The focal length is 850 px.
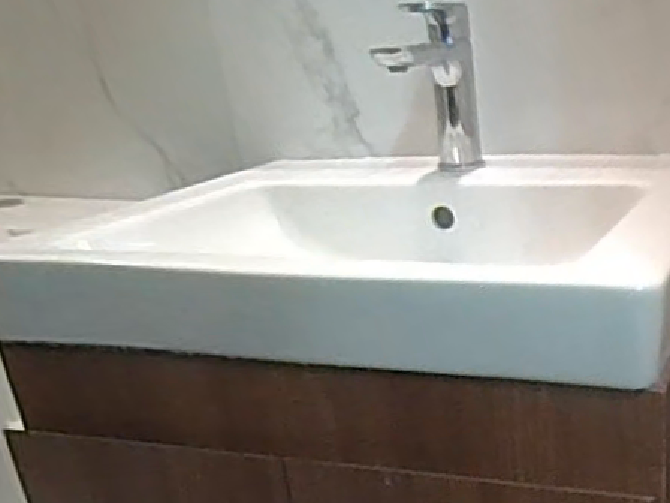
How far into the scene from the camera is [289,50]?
104.9cm

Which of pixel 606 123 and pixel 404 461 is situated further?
pixel 606 123

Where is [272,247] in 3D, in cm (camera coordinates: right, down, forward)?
(-5.6, 0.0, 92.7)

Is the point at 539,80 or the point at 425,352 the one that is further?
the point at 539,80

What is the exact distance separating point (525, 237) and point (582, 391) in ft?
1.059

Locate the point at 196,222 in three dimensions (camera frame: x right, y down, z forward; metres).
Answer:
(-0.121, -0.023, 0.871)

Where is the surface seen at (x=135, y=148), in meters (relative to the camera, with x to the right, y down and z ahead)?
(-0.235, -0.121, 1.193)

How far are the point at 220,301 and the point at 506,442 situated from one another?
0.746ft

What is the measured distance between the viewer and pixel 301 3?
103.0cm

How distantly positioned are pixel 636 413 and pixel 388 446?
7.02 inches

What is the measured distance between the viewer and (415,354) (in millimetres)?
567

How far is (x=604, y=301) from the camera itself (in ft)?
1.578

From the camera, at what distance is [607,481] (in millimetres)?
508

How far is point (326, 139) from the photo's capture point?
1.048 meters

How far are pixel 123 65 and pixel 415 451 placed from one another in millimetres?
754

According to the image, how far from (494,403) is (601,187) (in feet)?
1.000

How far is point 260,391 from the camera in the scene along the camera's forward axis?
25.16 inches

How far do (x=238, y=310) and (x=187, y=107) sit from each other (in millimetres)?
563

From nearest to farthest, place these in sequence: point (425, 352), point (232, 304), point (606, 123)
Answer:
point (425, 352)
point (232, 304)
point (606, 123)

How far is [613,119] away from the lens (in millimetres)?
895

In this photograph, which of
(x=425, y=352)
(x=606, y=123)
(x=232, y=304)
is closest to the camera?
(x=425, y=352)

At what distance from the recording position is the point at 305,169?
1.009 meters

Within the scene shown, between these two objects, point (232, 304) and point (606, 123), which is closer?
point (232, 304)
